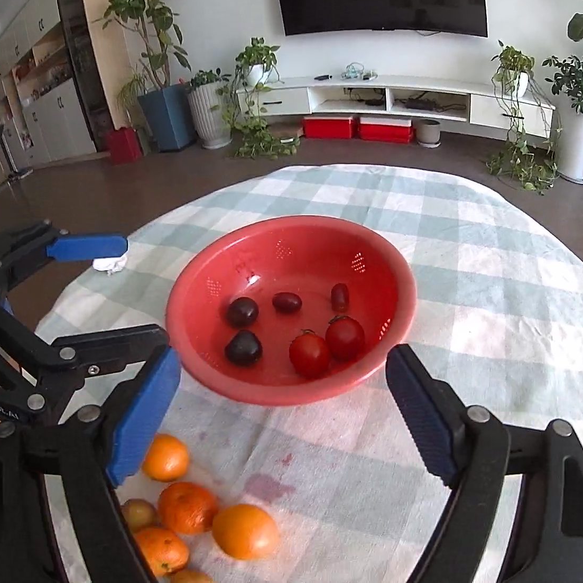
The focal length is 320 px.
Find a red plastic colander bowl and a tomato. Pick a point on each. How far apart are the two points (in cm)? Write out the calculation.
Red plastic colander bowl: pixel (302, 255), depth ~ 32.6 cm
Tomato: pixel (308, 350), depth ~ 23.6 cm
Difference in the image plane ~ 7.3 cm
Depth difference = 32.6 - 23.6 = 9.0 cm
Total distance = sqrt(difference in the image plane**2 + depth difference**2) = sqrt(7.3**2 + 9.0**2) = 11.6 cm
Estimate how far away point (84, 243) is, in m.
0.191
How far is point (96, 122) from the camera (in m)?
2.750
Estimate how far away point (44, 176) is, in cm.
321.9
